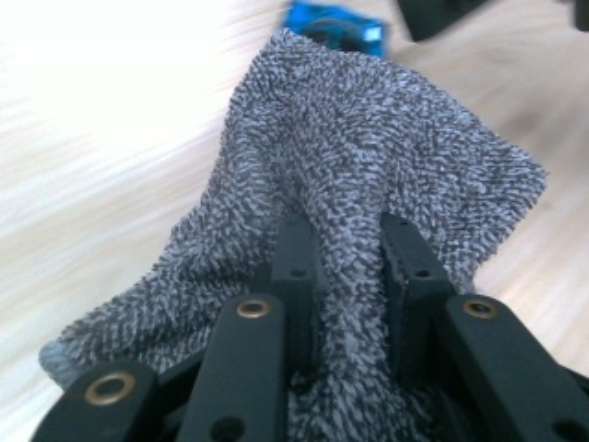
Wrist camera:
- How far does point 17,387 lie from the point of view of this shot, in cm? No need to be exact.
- 14 centimetres
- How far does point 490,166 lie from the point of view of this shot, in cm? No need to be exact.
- 12 centimetres
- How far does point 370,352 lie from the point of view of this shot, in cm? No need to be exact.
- 8 centimetres
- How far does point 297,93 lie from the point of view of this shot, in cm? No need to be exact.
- 12 centimetres
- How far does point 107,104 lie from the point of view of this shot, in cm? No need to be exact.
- 22 centimetres
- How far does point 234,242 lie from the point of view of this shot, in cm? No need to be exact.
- 10 centimetres
